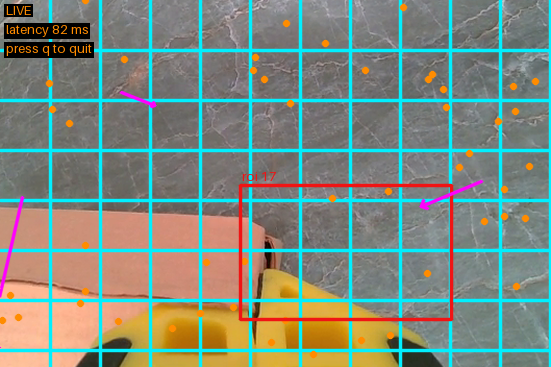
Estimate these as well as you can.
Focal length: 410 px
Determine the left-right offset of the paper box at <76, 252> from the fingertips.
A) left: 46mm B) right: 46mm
A) left: 46mm
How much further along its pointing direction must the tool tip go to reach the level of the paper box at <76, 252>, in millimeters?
10mm
